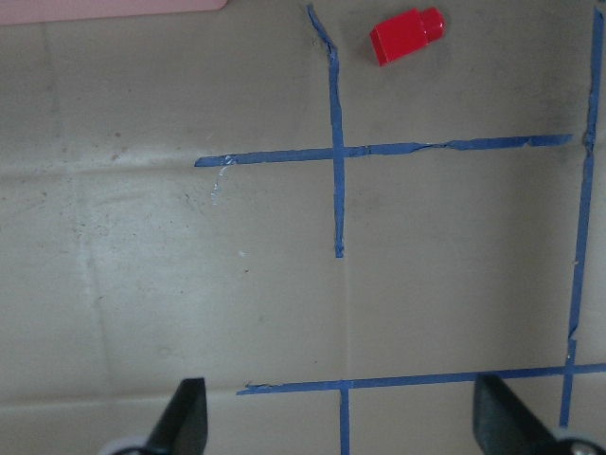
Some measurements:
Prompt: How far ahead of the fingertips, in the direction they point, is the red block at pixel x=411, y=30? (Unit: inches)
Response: The red block at pixel x=411, y=30 is 8.8 in ahead.

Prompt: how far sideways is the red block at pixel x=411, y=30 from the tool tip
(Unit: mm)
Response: Close to 74 mm to the right.

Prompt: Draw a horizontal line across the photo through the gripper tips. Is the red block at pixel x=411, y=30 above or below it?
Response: The red block at pixel x=411, y=30 appears above the gripper tips in the photo.

